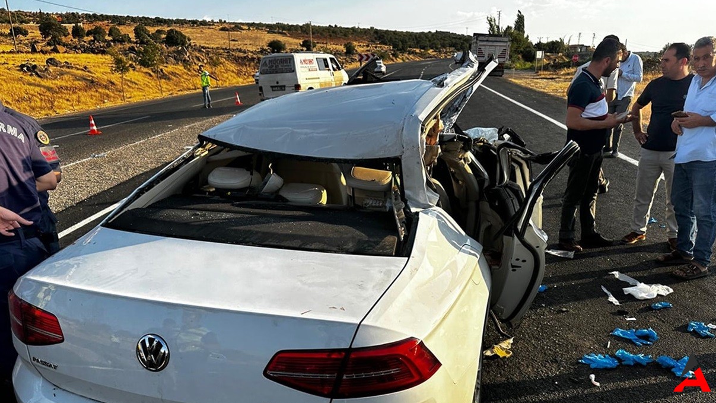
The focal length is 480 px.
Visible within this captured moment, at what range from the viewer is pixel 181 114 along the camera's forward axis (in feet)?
55.6

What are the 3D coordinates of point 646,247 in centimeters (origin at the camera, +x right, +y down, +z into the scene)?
(280, 44, 470)

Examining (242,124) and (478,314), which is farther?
(242,124)

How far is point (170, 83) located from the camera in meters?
34.9

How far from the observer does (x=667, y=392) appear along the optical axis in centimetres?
273

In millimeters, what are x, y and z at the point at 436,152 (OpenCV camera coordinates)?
(505, -311, 3095)

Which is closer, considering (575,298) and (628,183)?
(575,298)

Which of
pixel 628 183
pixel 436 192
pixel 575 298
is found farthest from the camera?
pixel 628 183

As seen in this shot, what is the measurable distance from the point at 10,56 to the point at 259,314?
137ft

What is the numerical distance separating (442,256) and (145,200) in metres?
1.63

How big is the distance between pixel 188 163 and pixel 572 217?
136 inches

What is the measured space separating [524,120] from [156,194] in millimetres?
11335

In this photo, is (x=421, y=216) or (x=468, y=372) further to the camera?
(x=421, y=216)

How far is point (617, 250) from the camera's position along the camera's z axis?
15.2 feet

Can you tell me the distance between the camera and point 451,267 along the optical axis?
202 centimetres

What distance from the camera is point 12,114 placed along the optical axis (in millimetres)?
2715

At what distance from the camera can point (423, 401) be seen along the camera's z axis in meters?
1.56

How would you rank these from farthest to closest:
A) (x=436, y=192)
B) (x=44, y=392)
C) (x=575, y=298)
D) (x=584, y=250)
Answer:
(x=584, y=250), (x=575, y=298), (x=436, y=192), (x=44, y=392)

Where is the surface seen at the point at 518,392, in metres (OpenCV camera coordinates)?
(0.91, 1.08, 2.74)

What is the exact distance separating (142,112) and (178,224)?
59.9 ft

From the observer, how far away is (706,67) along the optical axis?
12.7ft

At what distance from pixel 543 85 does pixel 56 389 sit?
86.0 feet

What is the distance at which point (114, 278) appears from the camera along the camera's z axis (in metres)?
1.79
